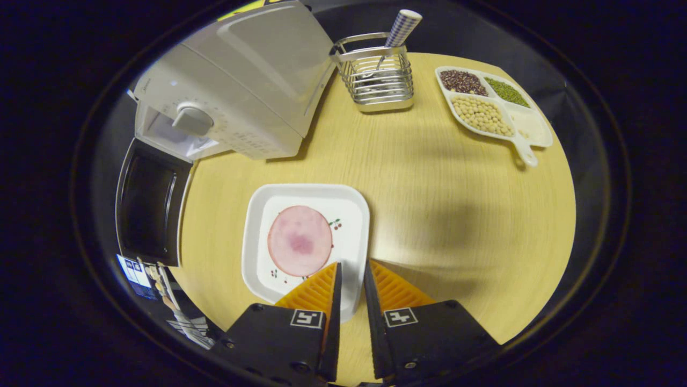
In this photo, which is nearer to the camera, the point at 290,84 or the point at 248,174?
the point at 290,84

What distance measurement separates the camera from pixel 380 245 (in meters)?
0.14

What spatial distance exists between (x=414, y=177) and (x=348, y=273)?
11.7cm

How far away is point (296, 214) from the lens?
172mm

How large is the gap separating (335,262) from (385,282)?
0.05 metres

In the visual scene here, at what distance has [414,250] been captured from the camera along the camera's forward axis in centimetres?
13.3

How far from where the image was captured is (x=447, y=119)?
0.15 meters

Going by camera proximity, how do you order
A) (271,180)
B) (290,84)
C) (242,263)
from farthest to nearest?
1. (271,180)
2. (242,263)
3. (290,84)

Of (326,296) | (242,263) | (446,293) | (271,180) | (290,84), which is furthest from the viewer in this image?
(271,180)

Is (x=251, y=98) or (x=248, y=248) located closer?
(x=251, y=98)

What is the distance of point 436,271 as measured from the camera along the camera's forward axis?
121mm

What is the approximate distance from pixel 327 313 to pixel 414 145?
174 mm

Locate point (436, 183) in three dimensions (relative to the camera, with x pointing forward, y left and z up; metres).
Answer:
(0.141, -0.083, 0.015)

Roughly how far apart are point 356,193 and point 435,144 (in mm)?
100

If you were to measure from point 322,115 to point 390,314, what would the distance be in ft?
0.82

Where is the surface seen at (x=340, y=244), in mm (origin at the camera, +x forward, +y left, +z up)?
(152, 5, -48)

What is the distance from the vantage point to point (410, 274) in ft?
0.42

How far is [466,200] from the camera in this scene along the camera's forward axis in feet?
0.42

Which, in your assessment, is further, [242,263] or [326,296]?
[242,263]

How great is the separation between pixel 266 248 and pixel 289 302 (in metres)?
0.12

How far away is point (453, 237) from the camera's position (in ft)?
0.41

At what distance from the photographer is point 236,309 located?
183mm

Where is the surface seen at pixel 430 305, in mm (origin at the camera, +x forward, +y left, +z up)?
(62, -43, -62)
